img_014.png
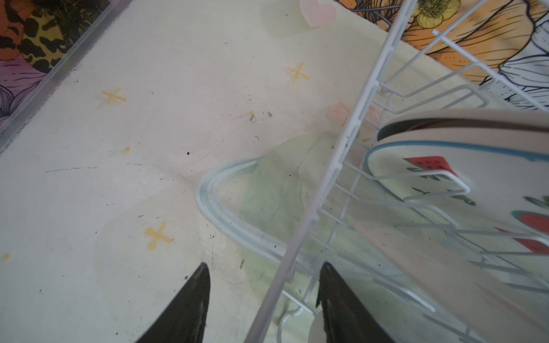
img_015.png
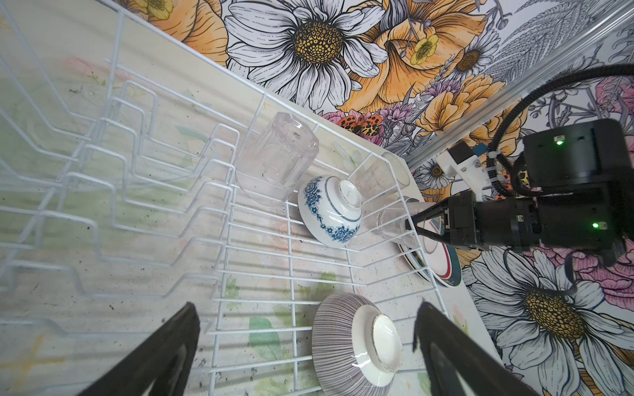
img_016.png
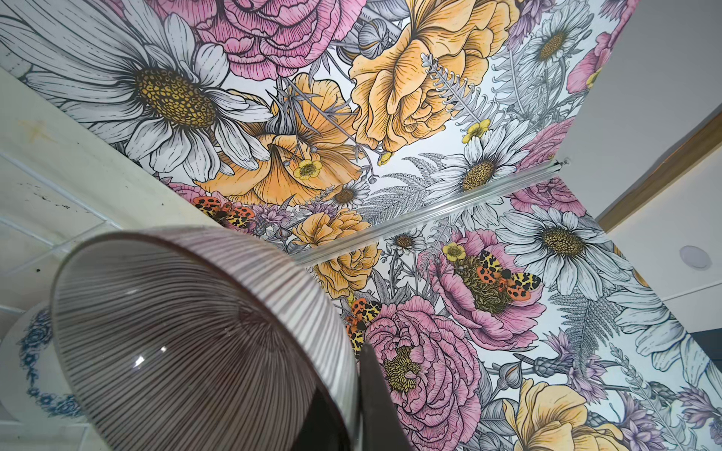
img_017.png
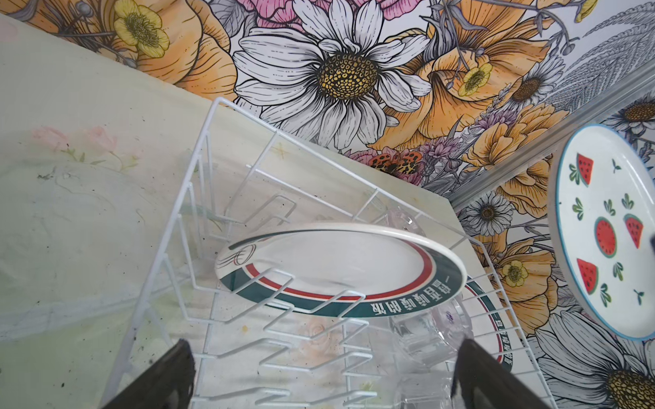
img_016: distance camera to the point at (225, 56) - 36.0 cm
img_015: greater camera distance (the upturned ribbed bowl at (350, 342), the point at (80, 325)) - The upturned ribbed bowl at (350, 342)
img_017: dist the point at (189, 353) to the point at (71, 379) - 16.6 cm
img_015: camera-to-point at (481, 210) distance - 29.1 cm
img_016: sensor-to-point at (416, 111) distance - 52.5 cm
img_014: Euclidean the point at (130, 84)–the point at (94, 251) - 14.9 cm
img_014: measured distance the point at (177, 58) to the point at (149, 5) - 7.1 cm
